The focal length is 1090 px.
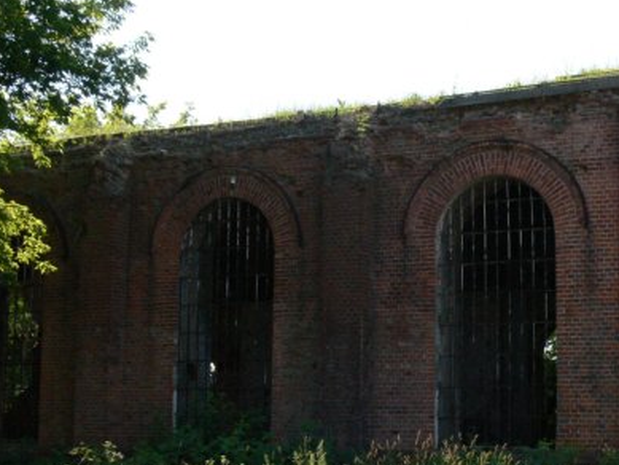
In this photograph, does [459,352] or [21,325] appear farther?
[21,325]

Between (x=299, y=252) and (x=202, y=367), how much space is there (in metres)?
2.75

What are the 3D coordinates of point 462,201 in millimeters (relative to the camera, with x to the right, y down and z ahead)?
(2243, -456, 15922)

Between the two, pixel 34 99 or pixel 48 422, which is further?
pixel 48 422

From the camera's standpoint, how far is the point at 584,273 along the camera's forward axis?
14.4 meters

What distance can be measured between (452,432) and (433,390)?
0.91 meters

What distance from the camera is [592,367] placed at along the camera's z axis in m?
14.1

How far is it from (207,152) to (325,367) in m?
4.11

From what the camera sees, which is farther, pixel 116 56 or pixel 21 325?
pixel 21 325

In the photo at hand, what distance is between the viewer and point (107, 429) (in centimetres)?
1750

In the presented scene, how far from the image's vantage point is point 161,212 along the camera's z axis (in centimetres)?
1793

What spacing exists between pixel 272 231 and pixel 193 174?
1832 millimetres

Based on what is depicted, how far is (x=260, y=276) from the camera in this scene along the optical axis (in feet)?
58.1

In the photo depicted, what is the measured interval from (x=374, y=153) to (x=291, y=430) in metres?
4.24

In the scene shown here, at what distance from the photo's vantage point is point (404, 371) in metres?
15.4

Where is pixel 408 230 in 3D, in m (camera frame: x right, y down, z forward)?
(1.43, -0.03, 15.72)

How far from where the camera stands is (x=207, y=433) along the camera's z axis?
16492 mm

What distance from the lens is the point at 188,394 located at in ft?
57.7

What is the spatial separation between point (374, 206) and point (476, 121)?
194 centimetres

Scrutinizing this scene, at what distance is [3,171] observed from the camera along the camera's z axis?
15.8m

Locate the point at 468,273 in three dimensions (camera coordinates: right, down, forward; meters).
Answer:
(2.36, 0.60, 16.06)
